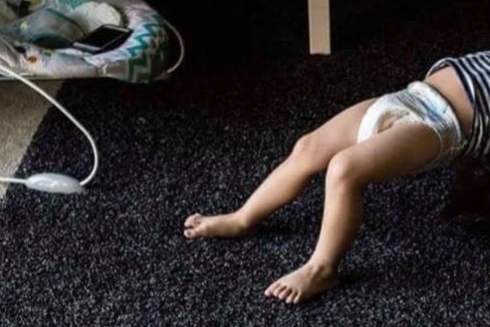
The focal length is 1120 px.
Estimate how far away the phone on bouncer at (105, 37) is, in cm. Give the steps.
Edges: (80, 51), (127, 28)
Actual span ≈ 11.7 cm
Span in pixels = √((127 − 80)² + (51 − 28)²) = 52 px
Distance = focal length × actual span / span in pixels = 1120 × 11.7 / 52 = 252.0 cm
